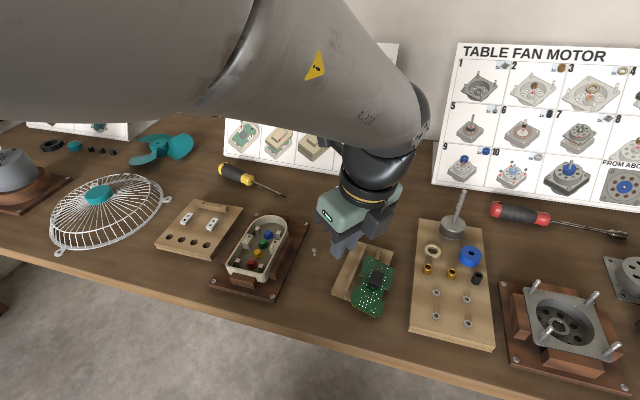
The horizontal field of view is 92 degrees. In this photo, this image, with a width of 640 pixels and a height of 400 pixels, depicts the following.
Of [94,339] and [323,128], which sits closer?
[323,128]

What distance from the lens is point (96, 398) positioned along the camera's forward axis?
1.147 metres

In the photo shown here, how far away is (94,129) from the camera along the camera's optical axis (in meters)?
0.951

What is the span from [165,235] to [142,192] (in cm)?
14.9

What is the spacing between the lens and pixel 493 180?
0.676 m

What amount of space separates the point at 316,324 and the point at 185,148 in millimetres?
628

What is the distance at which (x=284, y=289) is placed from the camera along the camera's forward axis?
1.717 feet

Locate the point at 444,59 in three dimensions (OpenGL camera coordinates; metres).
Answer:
(0.296, 0.334, -0.730)

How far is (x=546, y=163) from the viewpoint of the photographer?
2.110ft

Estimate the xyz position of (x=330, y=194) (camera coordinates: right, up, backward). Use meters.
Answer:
(0.013, 0.007, -0.367)

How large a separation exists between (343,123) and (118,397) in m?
1.465

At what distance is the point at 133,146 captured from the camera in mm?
907

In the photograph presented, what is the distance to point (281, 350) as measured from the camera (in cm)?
124.9

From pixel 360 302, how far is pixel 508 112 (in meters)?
0.506

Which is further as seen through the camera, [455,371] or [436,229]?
[436,229]

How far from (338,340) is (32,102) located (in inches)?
18.29

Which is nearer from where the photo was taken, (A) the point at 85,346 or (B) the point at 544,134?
(B) the point at 544,134

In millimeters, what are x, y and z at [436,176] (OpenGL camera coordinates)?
(268, 54, -706)

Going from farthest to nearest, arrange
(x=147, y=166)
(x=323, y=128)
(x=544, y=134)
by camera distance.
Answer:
(x=147, y=166) → (x=544, y=134) → (x=323, y=128)

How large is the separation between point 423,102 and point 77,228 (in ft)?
2.413

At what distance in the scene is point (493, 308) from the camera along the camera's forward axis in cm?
48.2

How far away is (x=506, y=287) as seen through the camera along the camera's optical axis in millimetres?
497

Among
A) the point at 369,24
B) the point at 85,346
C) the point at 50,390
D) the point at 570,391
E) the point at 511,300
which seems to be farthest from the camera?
the point at 85,346
